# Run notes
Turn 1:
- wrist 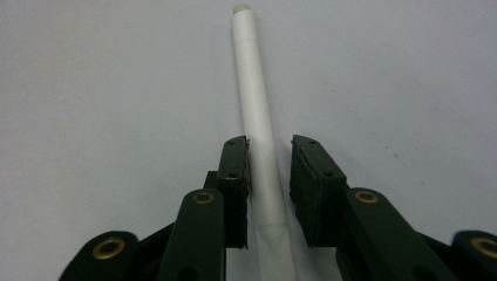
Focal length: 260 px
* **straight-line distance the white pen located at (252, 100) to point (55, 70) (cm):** 12
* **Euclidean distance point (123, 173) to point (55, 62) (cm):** 9
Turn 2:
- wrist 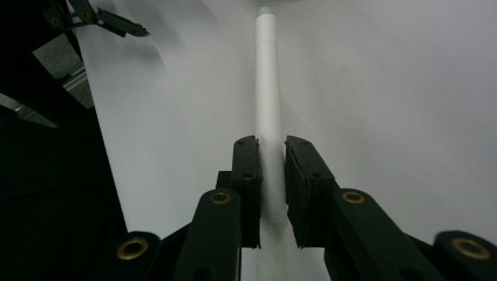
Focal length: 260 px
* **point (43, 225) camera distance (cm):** 22
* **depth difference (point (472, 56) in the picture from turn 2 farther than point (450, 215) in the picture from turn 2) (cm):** 3
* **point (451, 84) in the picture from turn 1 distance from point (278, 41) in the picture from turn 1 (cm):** 9
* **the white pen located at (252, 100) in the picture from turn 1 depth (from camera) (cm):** 12
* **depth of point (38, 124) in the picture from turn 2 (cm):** 29
